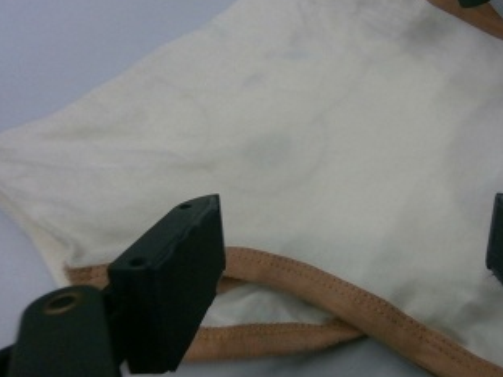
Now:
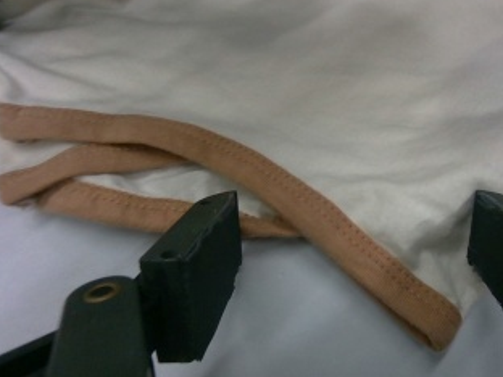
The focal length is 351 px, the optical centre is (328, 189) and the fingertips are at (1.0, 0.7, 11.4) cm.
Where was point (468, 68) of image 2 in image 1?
[459, 140]
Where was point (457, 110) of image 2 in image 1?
[461, 186]
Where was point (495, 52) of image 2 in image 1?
[478, 121]
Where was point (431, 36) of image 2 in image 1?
[419, 118]
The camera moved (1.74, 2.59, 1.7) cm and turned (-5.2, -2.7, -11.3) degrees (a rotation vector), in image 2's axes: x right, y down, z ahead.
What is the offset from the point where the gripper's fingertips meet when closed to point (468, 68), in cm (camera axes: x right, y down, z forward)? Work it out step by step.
In image 1: (459, 140)
Lens distortion: small
Corrected for the turn = (459, 140) rotated by (5.2, 2.7, 11.3) degrees = (491, 135)
Disparity in y = 135 - 68 = 67 px
Pixels from centre = 135 - 189 = -54 px
Depth = (focal length · move down - pixels from centre · move ahead) / disparity = (351 · 2.59 - (-54) · 1.7) / 67 = (909.09 - (-91.8)) / 67 = 1000.89 / 67 = 14.9 cm
Right of the camera = (x - centre x) · depth / focal length = (468 - 328) · 14.9 / 351 = 5.9 cm
Down from the camera = (y - centre y) · depth / focal length = (68 - 189) · 14.9 / 351 = -5.1 cm
From the fingertips = (right, down, depth) - fingertips = (5.9, -5.1, 14.9) - (1.0, 0.7, 11.4) = (4.9, -5.8, 3.5) cm
Between the fingers? no
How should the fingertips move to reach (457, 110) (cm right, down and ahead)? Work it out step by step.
In image 1: (461, 186)
Lens distortion: small
Corrected for the turn = (461, 186) rotated by (5.2, 2.7, 11.3) degrees = (482, 182)
Disparity in y = 182 - 110 = 72 px
Pixels from centre = 182 - 189 = -7 px
Depth = (focal length · move down - pixels from centre · move ahead) / disparity = (351 · 2.59 - (-7) · 1.7) / 72 = (909.09 - (-11.9)) / 72 = 920.99 / 72 = 12.8 cm
Right of the camera = (x - centre x) · depth / focal length = (457 - 328) · 12.8 / 351 = 4.7 cm
Down from the camera = (y - centre y) · depth / focal length = (110 - 189) · 12.8 / 351 = -2.9 cm
From the fingertips = (right, down, depth) - fingertips = (4.7, -2.9, 12.8) - (1.0, 0.7, 11.4) = (3.7, -3.6, 1.4) cm
Between the fingers? no
